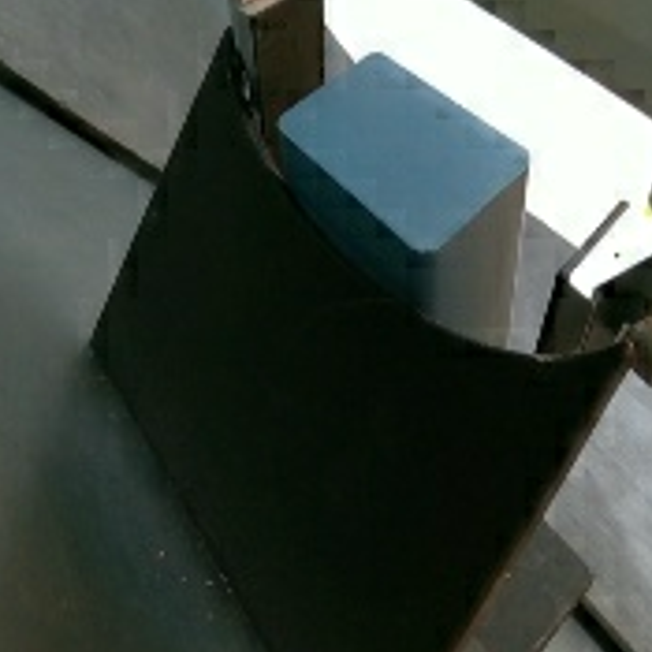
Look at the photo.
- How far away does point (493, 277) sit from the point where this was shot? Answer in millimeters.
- 120 mm.
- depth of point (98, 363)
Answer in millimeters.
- 162 mm.
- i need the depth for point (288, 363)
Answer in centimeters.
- 12.5 cm.
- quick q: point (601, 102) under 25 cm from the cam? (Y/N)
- N.
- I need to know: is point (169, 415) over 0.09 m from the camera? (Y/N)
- Y.
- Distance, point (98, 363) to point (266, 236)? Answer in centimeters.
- 6.0 cm.
